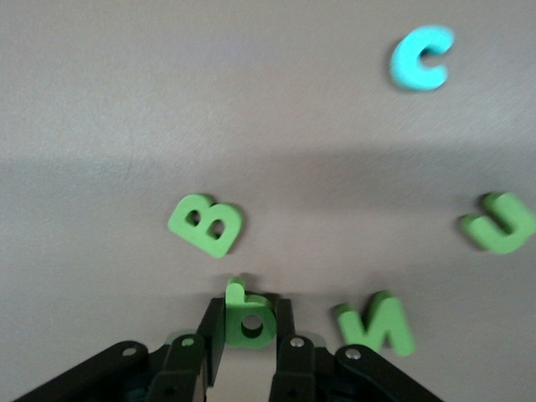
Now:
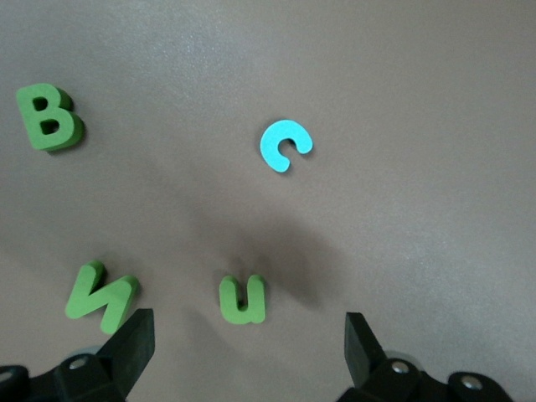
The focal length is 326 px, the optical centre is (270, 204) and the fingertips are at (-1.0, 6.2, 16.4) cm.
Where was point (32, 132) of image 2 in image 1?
[207, 246]
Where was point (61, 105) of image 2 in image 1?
[209, 204]
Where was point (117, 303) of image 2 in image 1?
[397, 322]
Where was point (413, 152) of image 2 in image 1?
out of view
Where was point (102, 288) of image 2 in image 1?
[372, 321]
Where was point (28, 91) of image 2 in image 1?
[177, 216]
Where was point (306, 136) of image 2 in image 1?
[439, 31]
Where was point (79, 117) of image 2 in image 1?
[231, 202]
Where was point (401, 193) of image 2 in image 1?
out of view
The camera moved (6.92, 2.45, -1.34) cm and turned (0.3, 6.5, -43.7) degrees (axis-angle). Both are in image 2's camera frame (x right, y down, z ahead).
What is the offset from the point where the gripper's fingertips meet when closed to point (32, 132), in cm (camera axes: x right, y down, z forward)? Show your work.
Match in image 1: (207, 246)
Lens distortion: small
With the camera's turn undone = (207, 246) rotated by (-0.3, -6.5, 43.7) degrees = (158, 178)
Shift in x = 158 - 32 = 126 px
Pixels from centre = 158 - 270 = -112 px
Depth = (focal length * move right - pixels from centre * move ahead) / shift = (326 * 6.92 - (-112) * (-1.34)) / 126 = (2255.92 - 150.08) / 126 = 2105.84 / 126 = 16.7 cm
Right of the camera ~ -12.4 cm
Down from the camera ~ -3.7 cm
Offset = (right, down, depth) - fingertips = (-12.4, -3.7, 16.7) - (-1.0, 6.2, 16.4) = (-11.4, -9.9, 0.3) cm
Between the fingers? no
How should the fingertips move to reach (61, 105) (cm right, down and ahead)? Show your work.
Match in image 1: (209, 204)
Lens distortion: small
With the camera's turn undone = (209, 204) rotated by (-0.3, -6.5, 43.7) degrees = (190, 149)
Shift in x = 190 - 61 = 129 px
Pixels from centre = 190 - 270 = -80 px
Depth = (focal length * move right - pixels from centre * move ahead) / shift = (326 * 6.92 - (-80) * (-1.34)) / 129 = (2255.92 - 107.2) / 129 = 2148.72 / 129 = 16.7 cm
Right of the camera ~ -10.9 cm
Down from the camera ~ -5.2 cm
Offset = (right, down, depth) - fingertips = (-10.9, -5.2, 16.7) - (-1.0, 6.2, 16.4) = (-9.9, -11.4, 0.3) cm
Between the fingers? no
